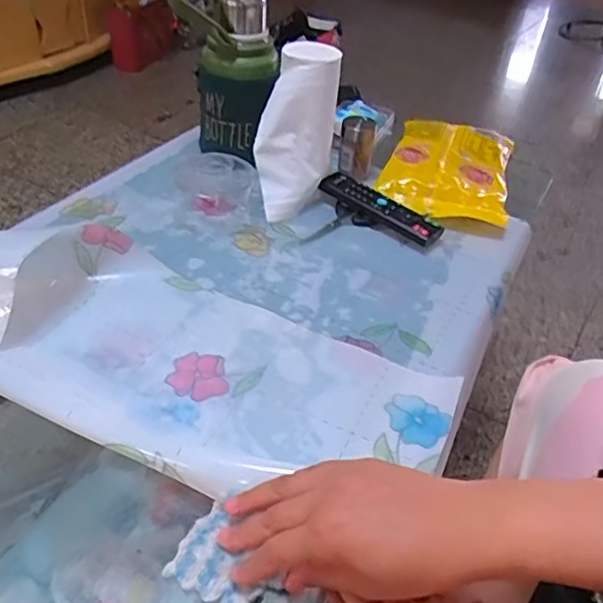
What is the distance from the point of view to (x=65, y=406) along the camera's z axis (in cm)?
48.4

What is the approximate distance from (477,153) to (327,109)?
0.240m

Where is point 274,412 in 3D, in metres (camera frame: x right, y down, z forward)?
(-0.023, 0.094, 0.513)

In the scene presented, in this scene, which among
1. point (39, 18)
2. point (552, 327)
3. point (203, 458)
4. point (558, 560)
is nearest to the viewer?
point (558, 560)

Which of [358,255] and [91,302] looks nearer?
[91,302]

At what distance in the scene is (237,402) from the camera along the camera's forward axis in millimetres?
517

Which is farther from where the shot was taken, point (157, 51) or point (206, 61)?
point (157, 51)

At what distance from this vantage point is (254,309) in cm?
60.1

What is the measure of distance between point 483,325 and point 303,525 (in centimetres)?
35.3

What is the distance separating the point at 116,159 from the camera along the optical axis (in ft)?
5.293

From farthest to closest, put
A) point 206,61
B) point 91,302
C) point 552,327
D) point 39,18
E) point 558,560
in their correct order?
point 39,18 > point 552,327 > point 206,61 > point 91,302 > point 558,560

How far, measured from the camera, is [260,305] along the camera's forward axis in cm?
60.9

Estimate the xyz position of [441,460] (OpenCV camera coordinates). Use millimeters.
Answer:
(114, 129, 489)

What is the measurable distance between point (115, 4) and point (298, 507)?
6.486 ft

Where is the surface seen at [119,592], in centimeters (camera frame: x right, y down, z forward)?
(-20.8, 33.2, 69.0)

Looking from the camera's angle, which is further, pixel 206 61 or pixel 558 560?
pixel 206 61

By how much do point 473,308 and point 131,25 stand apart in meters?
1.751

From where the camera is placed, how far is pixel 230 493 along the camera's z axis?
1.386 feet

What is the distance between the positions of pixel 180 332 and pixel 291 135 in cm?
27.4

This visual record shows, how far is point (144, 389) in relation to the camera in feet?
1.702

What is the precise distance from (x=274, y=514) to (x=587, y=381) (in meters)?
0.269

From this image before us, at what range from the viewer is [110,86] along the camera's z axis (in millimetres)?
1918

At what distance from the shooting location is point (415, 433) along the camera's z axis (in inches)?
19.96
